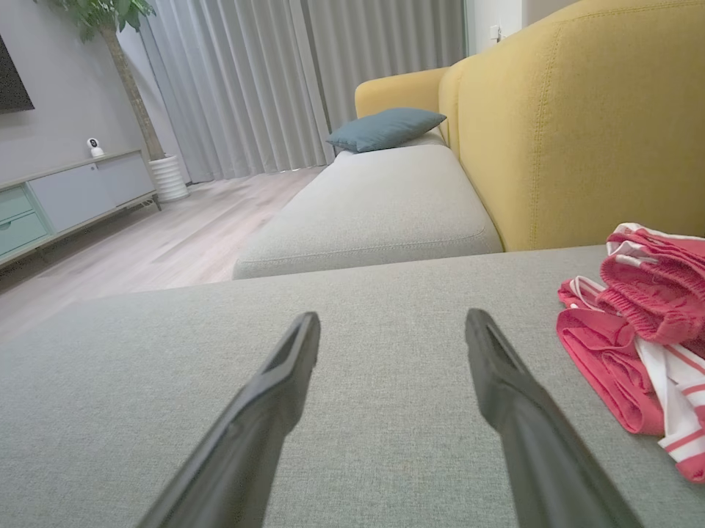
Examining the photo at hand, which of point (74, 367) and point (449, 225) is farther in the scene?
point (449, 225)

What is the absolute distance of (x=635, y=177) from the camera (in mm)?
508

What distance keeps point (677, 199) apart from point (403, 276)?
456mm

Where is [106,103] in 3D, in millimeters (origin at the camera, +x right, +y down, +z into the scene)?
(-2002, -1304, 3186)

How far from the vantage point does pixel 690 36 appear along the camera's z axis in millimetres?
435

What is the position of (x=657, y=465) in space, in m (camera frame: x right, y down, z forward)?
(0.182, 0.120, 0.185)

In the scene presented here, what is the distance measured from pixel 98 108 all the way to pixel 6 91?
77.5 centimetres

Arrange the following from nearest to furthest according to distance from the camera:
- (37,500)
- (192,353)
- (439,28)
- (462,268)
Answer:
1. (37,500)
2. (192,353)
3. (462,268)
4. (439,28)

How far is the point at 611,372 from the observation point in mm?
242

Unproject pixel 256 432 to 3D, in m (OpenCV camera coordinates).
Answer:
(-0.019, 0.034, 0.072)

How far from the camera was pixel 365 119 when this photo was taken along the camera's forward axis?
1921 millimetres

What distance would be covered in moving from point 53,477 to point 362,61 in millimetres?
3852

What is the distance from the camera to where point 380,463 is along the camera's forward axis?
22.9 centimetres

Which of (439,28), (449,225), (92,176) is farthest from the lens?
(439,28)

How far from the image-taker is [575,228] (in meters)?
0.559

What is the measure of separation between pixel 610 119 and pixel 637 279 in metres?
0.351

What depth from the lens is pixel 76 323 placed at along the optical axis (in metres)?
0.547

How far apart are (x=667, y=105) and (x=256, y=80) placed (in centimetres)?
385.6

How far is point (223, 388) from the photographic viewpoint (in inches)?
12.84

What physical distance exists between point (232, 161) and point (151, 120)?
31.14 inches

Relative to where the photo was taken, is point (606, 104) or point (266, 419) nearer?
point (266, 419)

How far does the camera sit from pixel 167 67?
3.800 metres

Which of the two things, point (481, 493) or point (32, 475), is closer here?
point (481, 493)
